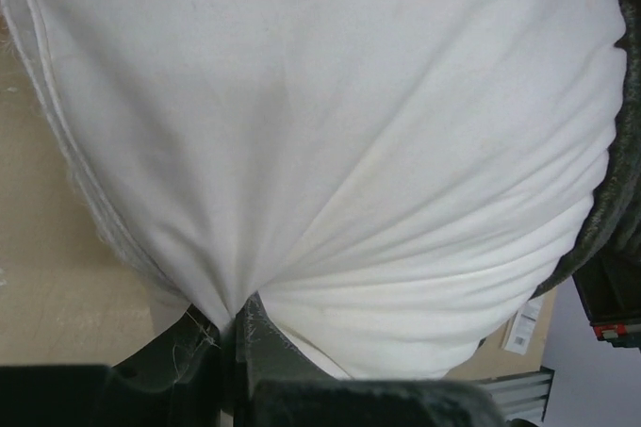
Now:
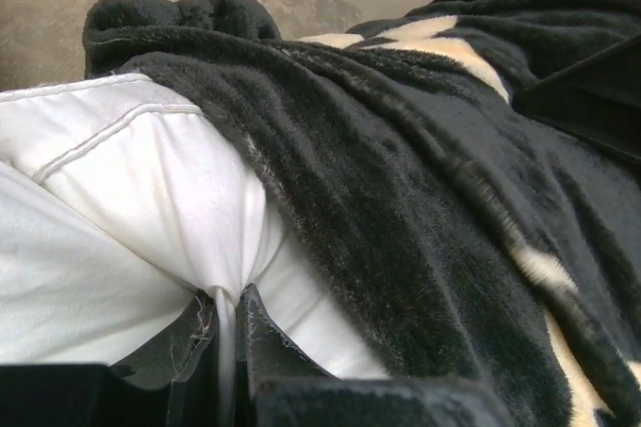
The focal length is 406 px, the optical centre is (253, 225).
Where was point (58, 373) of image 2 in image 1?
on the gripper
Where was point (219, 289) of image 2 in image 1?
moved
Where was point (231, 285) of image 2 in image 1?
moved
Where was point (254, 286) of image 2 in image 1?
moved
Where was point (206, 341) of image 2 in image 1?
on the gripper
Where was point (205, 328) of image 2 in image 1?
on the gripper
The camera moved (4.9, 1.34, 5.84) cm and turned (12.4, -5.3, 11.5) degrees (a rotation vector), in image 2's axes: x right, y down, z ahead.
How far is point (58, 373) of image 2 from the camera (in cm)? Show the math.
Match in image 1: it moves with the camera, so can't triangulate
Depth ≈ 3.3 cm
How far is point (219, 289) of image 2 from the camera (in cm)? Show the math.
Match in image 1: it moved, so can't triangulate
Depth ≈ 12.9 cm
